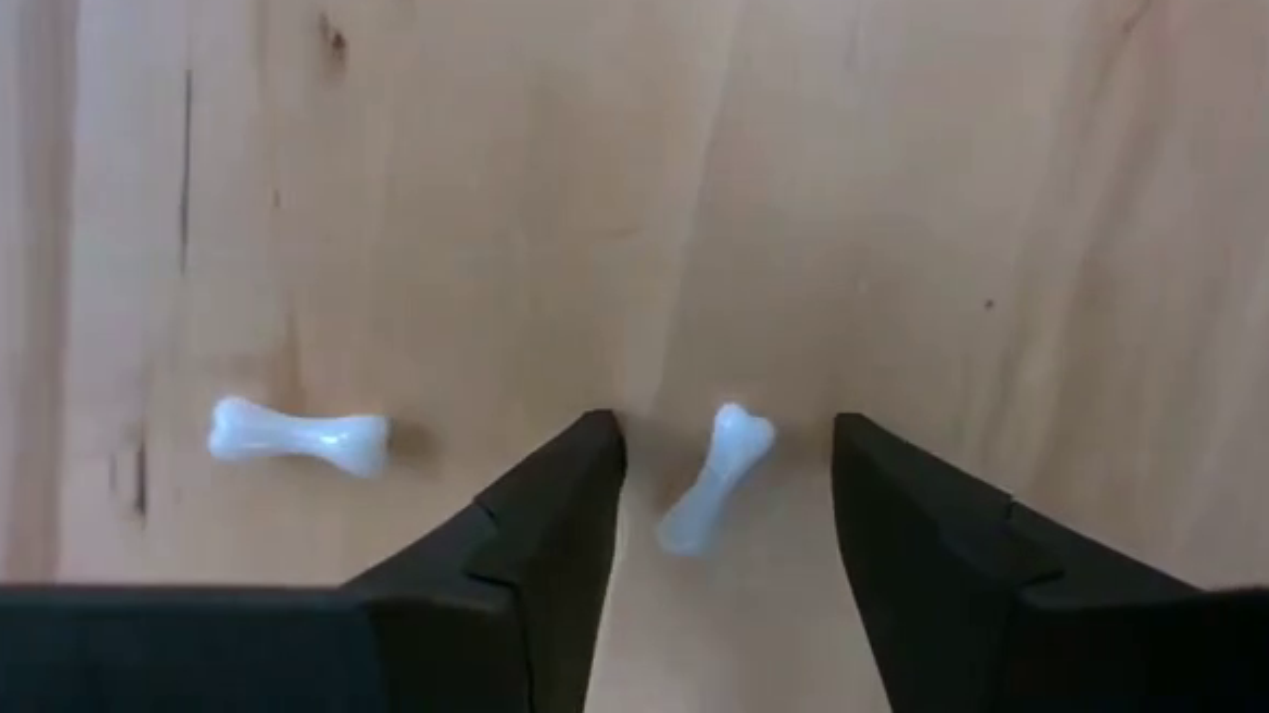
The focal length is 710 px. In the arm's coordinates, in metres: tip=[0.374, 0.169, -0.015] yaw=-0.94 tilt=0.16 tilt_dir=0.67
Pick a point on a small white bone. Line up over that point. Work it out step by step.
Small white bone: at (713, 472)
Spot straight below the gripper: (732, 450)
Gap right in the picture ≈ -0.004 m
Gap up in the picture ≈ 0.002 m
Picture right, in the arm's axes = (cos(yaw), sin(yaw)) = (cos(-0.94), sin(-0.94)) = (0.590, -0.808)
Picture up, in the arm's axes = (-sin(yaw), cos(yaw)) = (0.808, 0.590)
Move = gap right × picture right + gap up × picture up = -0.004 × (0.590, -0.808) + 0.002 × (0.808, 0.590) = (-0.001, 0.004) m
Target = tip + move = (0.374, 0.169) + (-0.001, 0.004) = (0.373, 0.173) m
Length of the move = √((-0.001)² + 0.004²) = 0.004 m
Lined up before the move (within 0.02 m)? 0.004 < 0.02, so yes
